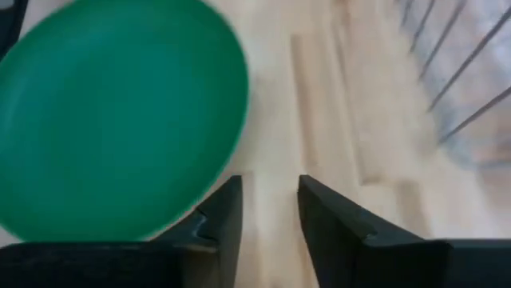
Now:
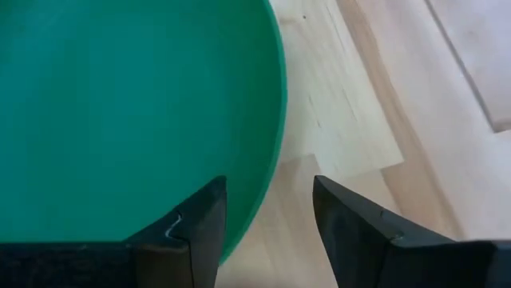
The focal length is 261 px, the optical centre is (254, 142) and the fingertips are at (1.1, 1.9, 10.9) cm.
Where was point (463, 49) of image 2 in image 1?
[357, 115]
